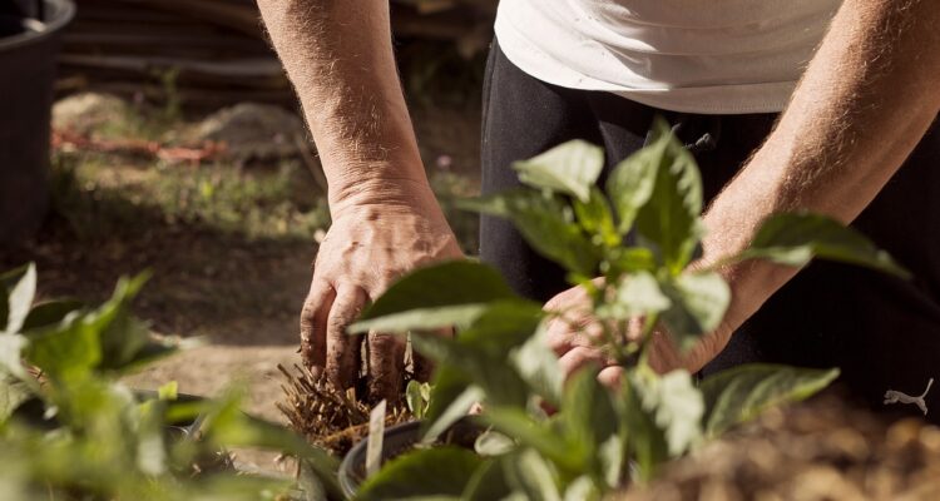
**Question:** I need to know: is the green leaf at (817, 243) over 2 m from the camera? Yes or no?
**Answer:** No.

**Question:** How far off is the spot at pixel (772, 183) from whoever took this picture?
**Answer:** Roughly 1.68 m.

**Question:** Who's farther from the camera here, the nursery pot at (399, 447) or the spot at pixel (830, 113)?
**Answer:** The spot at pixel (830, 113).

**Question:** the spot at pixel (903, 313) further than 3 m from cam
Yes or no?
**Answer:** No.

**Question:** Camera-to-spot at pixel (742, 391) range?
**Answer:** Roughly 1.18 m.

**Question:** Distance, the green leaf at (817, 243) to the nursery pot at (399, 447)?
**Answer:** Roughly 0.36 m.

